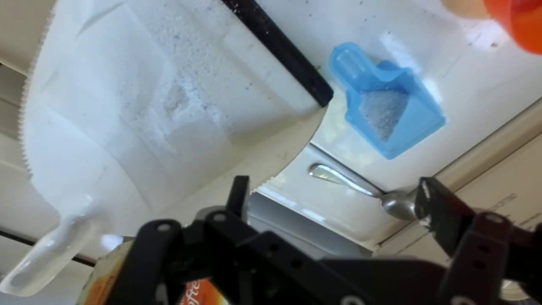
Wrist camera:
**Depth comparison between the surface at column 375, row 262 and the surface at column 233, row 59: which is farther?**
surface at column 233, row 59

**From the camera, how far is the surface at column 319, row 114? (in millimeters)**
289

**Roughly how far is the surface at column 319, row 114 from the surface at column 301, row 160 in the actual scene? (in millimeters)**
69

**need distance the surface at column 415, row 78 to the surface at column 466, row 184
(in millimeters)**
189

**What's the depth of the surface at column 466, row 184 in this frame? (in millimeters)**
386

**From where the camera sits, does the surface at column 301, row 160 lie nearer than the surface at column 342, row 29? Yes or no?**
no

